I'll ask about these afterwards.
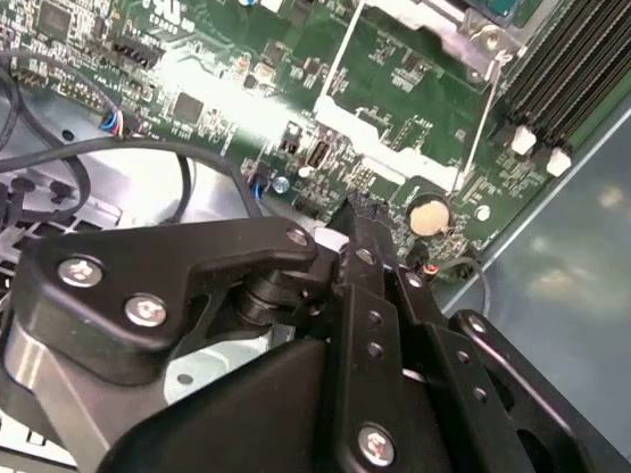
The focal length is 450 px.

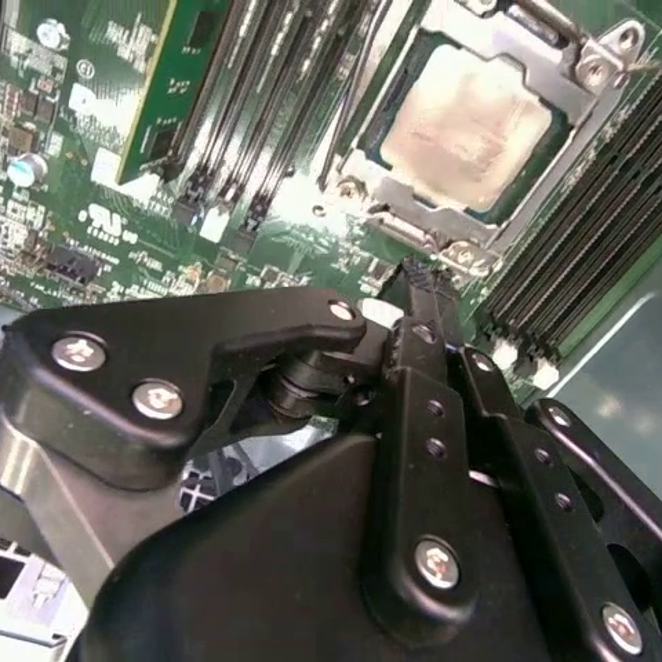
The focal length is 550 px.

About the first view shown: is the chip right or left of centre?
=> left
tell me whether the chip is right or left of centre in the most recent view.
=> right
